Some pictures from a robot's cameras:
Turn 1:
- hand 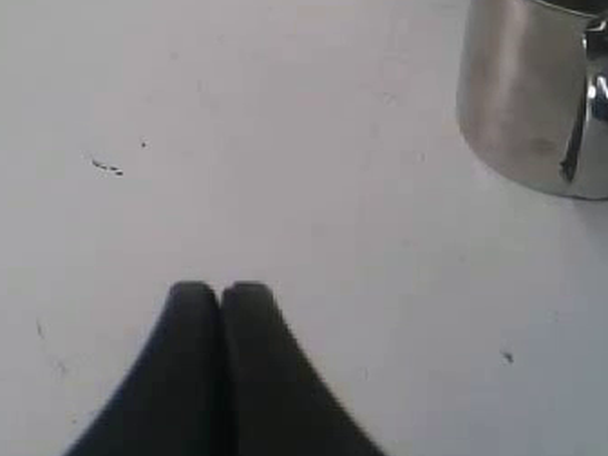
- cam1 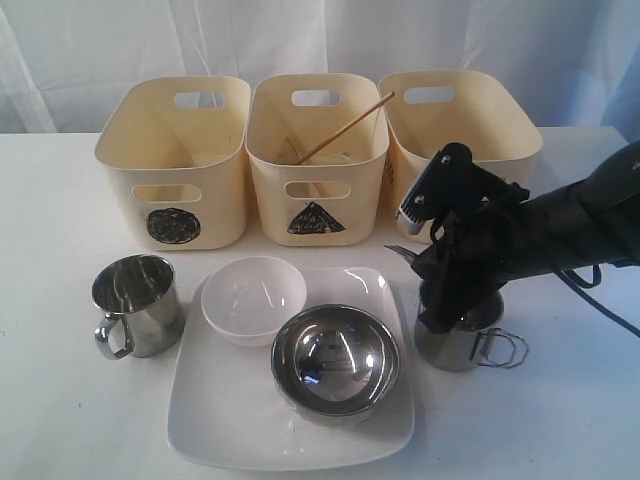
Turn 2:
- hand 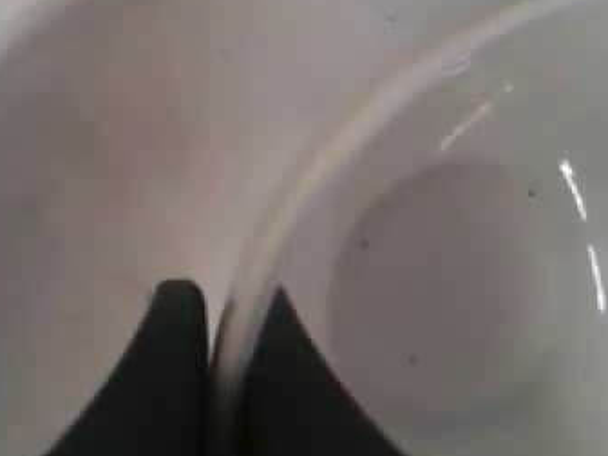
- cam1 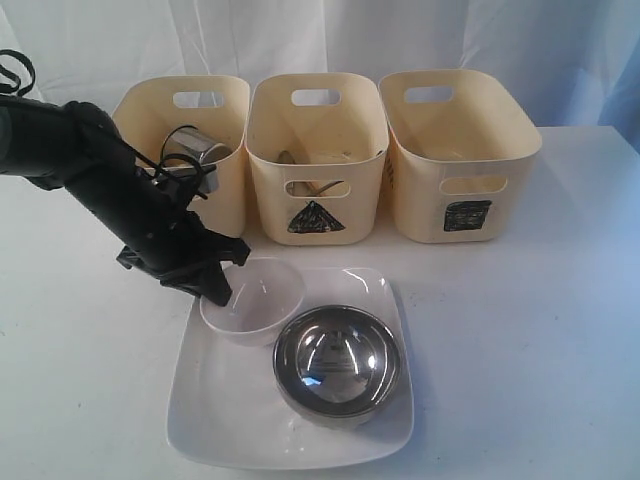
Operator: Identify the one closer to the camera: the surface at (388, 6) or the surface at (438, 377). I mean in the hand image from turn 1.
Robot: It looks like the surface at (438, 377) is nearer.
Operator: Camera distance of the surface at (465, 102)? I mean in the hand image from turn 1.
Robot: Approximately 33.0cm.
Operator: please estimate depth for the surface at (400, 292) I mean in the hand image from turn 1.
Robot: 29.3cm, roughly.
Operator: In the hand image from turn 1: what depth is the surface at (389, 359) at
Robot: Roughly 27.8cm.
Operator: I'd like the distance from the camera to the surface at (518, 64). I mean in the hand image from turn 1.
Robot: Estimated at 28.3cm.
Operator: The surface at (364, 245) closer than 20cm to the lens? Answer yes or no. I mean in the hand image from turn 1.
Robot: no
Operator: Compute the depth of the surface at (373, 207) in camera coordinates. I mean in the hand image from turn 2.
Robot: The depth is 15.8cm.
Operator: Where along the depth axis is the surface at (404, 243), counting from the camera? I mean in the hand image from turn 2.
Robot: It's roughly 15.9cm from the lens.
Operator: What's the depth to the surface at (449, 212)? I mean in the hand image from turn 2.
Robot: Depth: 16.0cm.
